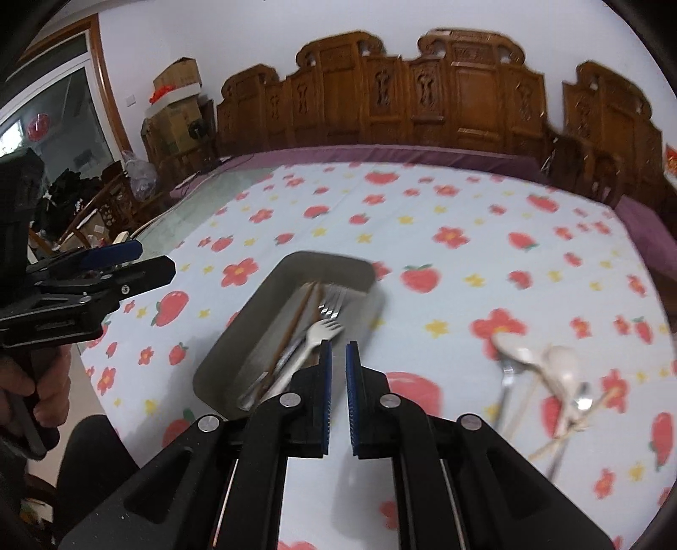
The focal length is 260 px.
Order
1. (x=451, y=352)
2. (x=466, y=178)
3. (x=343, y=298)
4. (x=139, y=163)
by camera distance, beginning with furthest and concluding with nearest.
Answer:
(x=139, y=163)
(x=466, y=178)
(x=343, y=298)
(x=451, y=352)

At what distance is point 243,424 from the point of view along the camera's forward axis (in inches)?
2.82

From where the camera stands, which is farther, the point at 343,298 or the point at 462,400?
the point at 343,298

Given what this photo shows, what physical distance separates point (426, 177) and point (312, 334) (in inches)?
18.77

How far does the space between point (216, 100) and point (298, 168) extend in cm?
156.4

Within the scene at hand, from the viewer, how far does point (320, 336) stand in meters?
0.262

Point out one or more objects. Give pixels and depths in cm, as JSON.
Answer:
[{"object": "metal fork", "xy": [332, 303], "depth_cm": 31.7}, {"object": "metal tray", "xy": [262, 291], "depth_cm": 29.1}, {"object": "white plastic fork", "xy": [323, 330], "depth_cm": 26.9}]

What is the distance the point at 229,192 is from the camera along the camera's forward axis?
28.34 inches

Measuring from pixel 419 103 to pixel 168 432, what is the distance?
1.427 m

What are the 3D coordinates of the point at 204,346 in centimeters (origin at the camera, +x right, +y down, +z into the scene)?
(-17.6, 8.1, 30.8)

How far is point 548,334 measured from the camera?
0.224 m

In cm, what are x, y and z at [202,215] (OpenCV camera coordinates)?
(-37.3, -19.4, 63.9)

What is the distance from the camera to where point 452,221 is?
1.330ft

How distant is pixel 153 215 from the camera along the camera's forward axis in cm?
146.8

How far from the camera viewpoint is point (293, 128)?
1362 mm

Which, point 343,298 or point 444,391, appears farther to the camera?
point 343,298

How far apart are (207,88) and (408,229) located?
7.127 ft

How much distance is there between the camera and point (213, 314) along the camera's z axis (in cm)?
34.9
